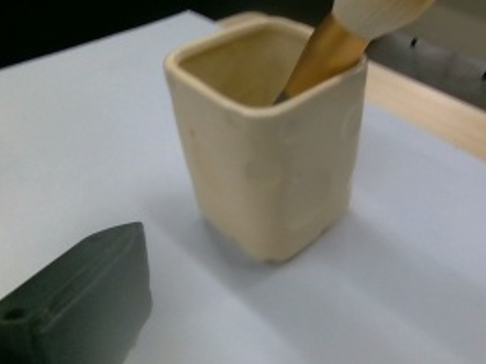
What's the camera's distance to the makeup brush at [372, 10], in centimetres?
The makeup brush at [372, 10] sits about 16.4 centimetres away.
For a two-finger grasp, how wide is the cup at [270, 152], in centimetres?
Maybe 9.6 centimetres.
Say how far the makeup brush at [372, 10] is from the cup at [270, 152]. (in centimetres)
It's about 7.2 centimetres.
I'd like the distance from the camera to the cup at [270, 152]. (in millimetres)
It's roughly 178 millimetres from the lens.
